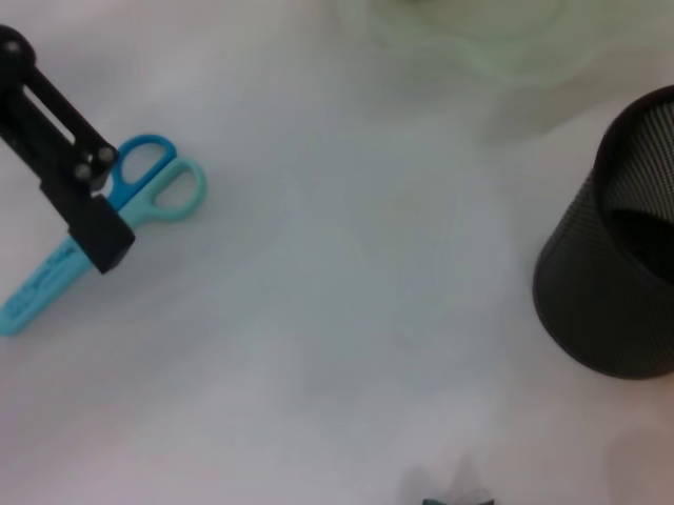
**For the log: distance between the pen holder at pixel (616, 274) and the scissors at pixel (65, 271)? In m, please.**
I get 0.241 m.

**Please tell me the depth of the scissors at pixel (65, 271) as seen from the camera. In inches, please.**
I'd say 12.0 in.

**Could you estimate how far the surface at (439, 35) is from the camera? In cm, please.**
It's about 34.8 cm away.

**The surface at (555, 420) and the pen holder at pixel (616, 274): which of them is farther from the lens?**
The surface at (555, 420) is further.

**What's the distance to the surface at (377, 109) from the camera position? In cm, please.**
Approximately 33.6 cm.

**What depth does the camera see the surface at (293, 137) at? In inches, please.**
Looks like 13.1 in.

